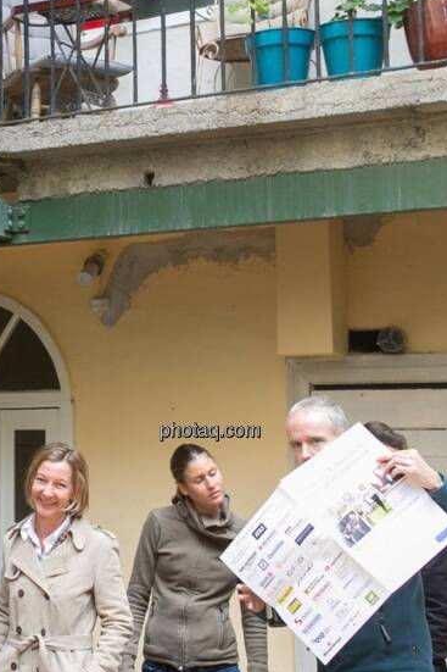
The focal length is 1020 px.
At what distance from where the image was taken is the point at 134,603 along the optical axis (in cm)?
429

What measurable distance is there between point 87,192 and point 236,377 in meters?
1.41

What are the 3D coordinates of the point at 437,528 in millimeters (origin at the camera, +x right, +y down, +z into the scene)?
(584, 524, 2776)

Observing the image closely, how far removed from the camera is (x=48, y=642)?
11.6 feet

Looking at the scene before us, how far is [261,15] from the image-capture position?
5.50m

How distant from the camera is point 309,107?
4.73 m

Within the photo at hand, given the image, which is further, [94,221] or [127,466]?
[127,466]

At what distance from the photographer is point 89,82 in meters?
6.57

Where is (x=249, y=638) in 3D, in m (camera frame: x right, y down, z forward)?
(0.11, 1.26, 4.23)

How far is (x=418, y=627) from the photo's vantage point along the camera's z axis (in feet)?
9.92

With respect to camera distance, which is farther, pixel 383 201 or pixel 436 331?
pixel 436 331

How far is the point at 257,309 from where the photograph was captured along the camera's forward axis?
5.95m

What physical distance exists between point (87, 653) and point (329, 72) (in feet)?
10.4

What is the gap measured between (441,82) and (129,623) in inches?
105

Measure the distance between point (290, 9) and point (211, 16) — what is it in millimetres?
663

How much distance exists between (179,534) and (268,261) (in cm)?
214

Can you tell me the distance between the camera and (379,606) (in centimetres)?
283

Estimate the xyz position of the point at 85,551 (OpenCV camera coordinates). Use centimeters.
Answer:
(-50, 78, 366)

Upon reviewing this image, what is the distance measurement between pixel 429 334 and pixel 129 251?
6.27 ft

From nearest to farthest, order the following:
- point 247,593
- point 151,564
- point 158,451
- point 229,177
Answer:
point 247,593 → point 151,564 → point 229,177 → point 158,451

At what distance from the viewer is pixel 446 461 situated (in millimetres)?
5544

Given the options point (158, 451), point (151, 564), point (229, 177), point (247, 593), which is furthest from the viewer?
point (158, 451)

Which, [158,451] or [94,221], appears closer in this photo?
[94,221]
